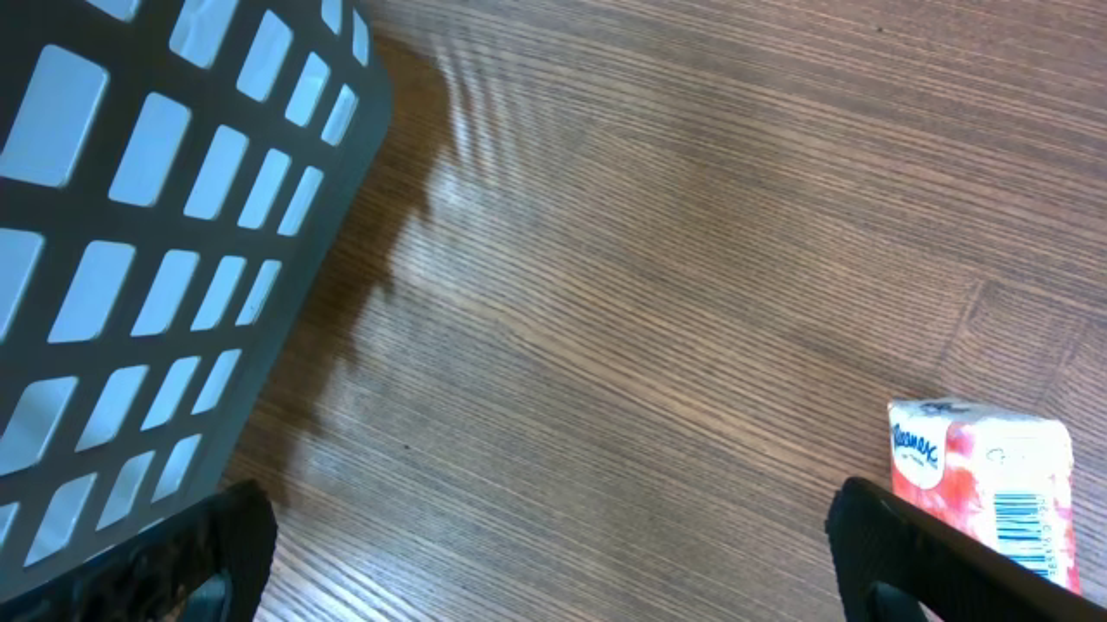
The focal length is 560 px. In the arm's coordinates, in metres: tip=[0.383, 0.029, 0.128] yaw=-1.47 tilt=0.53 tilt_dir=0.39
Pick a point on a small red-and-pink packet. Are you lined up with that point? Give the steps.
Small red-and-pink packet: pixel (981, 456)
Spot straight below the gripper: (609, 411)
Gap right in the image ≈ 0.113 m
Gap up in the image ≈ -0.004 m
Image right, in the arm's axes = (cos(yaw), sin(yaw)) = (cos(-1.47), sin(-1.47)) = (0.101, -0.995)
Image up, in the arm's axes = (-sin(yaw), cos(yaw)) = (0.995, 0.101)
Move = gap right * image right + gap up * image up = 0.113 * (0.101, -0.995) + (-0.004) * (0.995, 0.101) = (0.007, -0.113) m
Goal = tip + move = (0.383, 0.029) + (0.007, -0.113) = (0.390, -0.084) m
Length of the move = sqrt(0.007^2 + (-0.113)^2) = 0.113 m
Lined up (within 0.02 m)? 0.113 >= 0.02, so no
